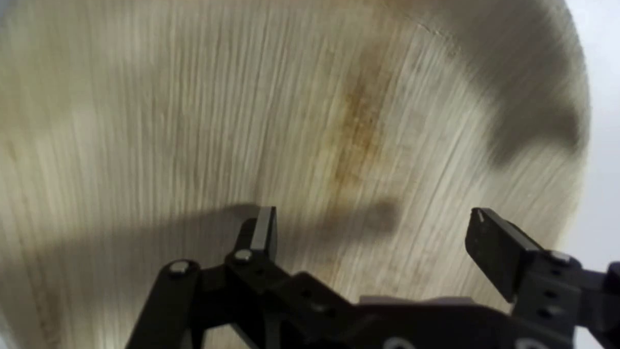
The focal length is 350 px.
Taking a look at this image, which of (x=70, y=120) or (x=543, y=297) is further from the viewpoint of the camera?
(x=70, y=120)

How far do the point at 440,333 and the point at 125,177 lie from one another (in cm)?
12.3

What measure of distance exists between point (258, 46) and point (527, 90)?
0.12m

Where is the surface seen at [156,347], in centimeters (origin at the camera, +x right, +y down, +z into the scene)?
(-3.4, 3.8, 7.6)

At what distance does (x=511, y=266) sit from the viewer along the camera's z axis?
0.419 ft

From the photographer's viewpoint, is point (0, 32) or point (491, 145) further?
point (491, 145)

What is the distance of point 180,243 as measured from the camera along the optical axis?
0.502ft

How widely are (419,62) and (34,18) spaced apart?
0.14m

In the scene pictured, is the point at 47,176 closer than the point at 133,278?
Yes

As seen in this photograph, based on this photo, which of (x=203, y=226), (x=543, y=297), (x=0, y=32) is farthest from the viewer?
(x=203, y=226)

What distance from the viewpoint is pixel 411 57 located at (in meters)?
0.15

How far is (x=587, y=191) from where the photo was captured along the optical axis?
0.21 m

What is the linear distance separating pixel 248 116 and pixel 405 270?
0.364 ft

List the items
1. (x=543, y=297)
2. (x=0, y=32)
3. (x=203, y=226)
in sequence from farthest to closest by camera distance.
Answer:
(x=203, y=226), (x=0, y=32), (x=543, y=297)

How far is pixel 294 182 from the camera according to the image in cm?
15.5

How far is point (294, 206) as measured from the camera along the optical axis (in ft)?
0.52

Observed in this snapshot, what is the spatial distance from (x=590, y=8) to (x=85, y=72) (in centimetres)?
22.5

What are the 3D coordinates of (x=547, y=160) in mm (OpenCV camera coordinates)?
(114, -7, 172)

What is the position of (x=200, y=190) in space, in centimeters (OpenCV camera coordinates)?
(-4.6, 0.7, 14.7)

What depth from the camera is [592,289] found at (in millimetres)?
107

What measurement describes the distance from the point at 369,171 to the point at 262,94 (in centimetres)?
5.9

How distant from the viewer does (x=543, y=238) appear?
186mm

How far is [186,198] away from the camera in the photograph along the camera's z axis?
0.481ft
